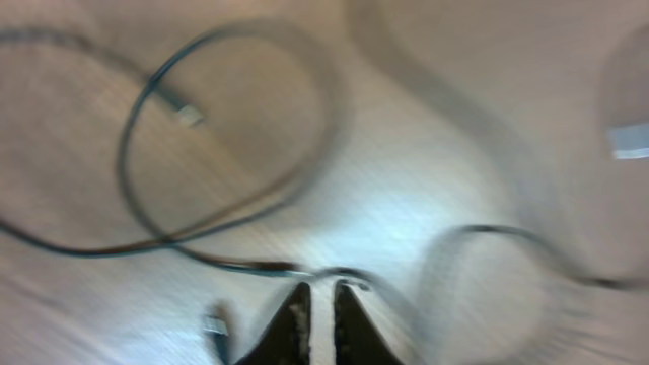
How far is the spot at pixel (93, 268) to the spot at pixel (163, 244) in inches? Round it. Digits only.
2
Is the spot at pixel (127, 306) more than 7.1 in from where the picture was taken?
yes
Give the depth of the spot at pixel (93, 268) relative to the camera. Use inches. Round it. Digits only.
9
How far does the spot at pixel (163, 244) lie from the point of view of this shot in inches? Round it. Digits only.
9
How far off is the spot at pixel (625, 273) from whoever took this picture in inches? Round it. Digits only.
11
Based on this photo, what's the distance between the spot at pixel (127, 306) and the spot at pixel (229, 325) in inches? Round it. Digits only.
3
